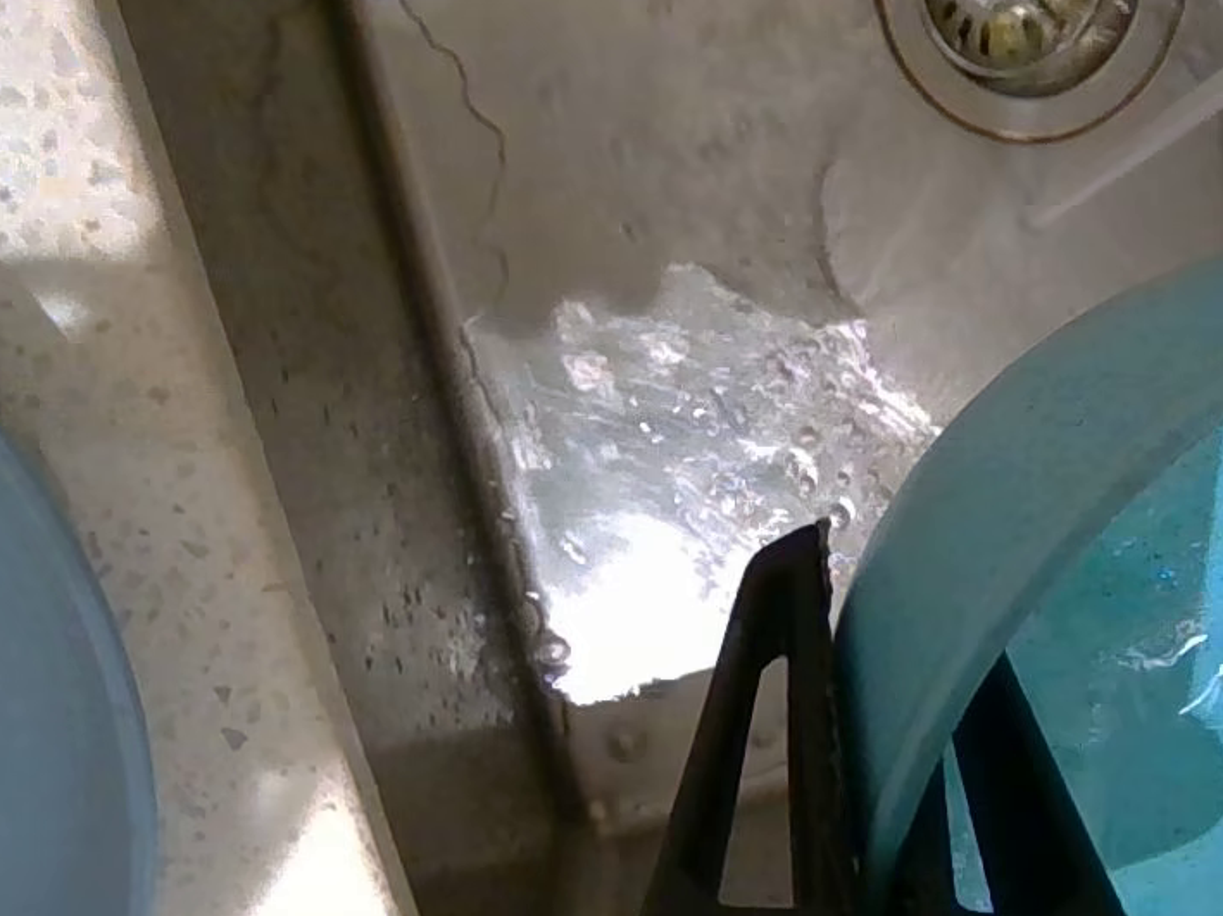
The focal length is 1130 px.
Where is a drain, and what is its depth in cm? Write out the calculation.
Pixel: (1025, 56)
Endpoints: (899, 62), (1160, 62)
Size in pixels = 1160 − 899 = 261 px
Real size ≈ 9.8 cm
Distance from the camera = focal length × real size / size in pixels = 1130 × 9.8 / 261 = 42.4 cm
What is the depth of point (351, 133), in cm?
34.6
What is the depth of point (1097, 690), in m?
0.139
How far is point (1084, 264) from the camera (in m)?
0.420
